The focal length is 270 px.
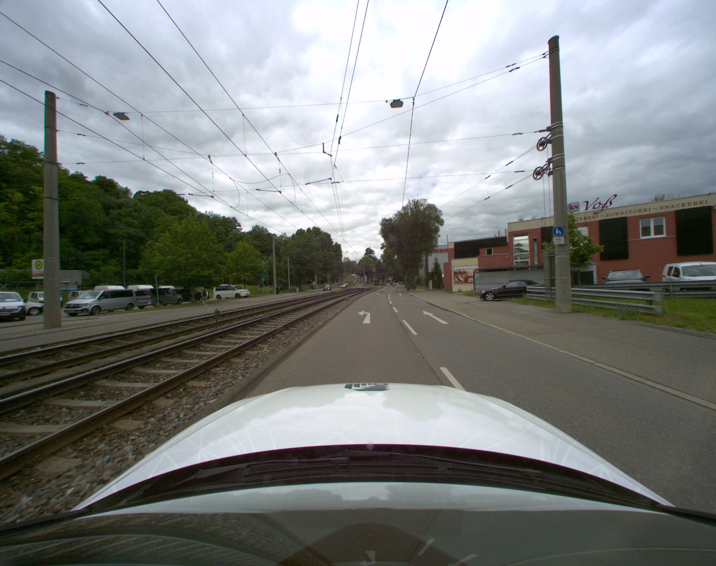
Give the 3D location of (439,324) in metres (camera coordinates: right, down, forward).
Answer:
(2.66, 1.50, 9.37)

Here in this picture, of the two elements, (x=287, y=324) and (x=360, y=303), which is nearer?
(x=287, y=324)

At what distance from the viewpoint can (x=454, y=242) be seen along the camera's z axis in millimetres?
39125

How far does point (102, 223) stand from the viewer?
66.5 meters

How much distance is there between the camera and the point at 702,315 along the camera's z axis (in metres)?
8.37

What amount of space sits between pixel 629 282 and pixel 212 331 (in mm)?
19827

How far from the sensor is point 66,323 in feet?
46.9

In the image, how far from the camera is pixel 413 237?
4231 centimetres

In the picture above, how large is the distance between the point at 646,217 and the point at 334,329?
27.7 m

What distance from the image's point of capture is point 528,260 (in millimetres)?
26413

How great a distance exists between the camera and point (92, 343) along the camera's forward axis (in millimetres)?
7356

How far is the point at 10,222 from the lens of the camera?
5317 centimetres

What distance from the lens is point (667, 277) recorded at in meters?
15.6

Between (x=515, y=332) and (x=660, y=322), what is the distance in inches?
167

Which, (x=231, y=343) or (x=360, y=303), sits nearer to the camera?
(x=231, y=343)

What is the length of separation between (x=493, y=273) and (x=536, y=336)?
1970cm

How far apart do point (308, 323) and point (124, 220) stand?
285 ft

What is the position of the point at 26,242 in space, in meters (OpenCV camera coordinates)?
(-80.51, -9.07, 64.00)

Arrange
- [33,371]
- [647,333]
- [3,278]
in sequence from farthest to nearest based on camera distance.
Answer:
[3,278], [647,333], [33,371]

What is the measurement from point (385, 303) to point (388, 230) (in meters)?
29.7

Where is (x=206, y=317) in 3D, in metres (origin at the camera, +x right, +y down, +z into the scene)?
(-7.26, 1.68, 12.43)

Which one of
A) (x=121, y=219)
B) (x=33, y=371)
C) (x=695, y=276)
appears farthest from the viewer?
(x=121, y=219)

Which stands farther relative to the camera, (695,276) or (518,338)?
(695,276)
